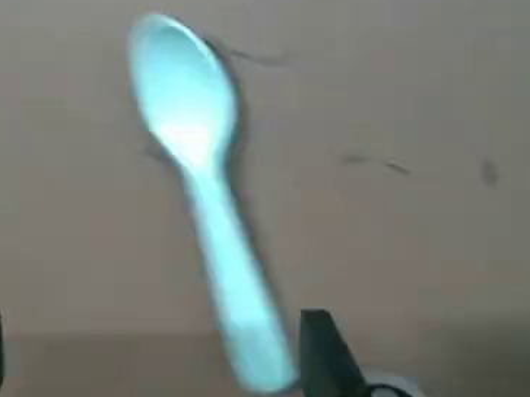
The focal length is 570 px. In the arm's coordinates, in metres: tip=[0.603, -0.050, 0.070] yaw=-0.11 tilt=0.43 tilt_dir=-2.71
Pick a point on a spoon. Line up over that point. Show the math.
Spoon: pixel (208, 186)
Where the gripper would land: (228, 210)
Error right in the picture ≈ -0.009 m
Error up in the picture ≈ 0.009 m
Picture right, in the arm's axes = (cos(yaw), sin(yaw)) = (cos(-0.11), sin(-0.11)) = (0.994, -0.110)
Picture up, in the arm's axes = (-sin(yaw), cos(yaw)) = (0.110, 0.994)
Move = error right * picture right + error up * picture up = -0.009 * (0.994, -0.110) + 0.009 * (0.110, 0.994) = (-0.008, 0.010) m
Goal = tip + move = (0.603, -0.050) + (-0.008, 0.010) = (0.595, -0.040) m
Distance to move = sqrt((-0.008)^2 + 0.010^2) = 0.013 m
Already lined up (within 0.02 m)? 0.013 < 0.02, so yes
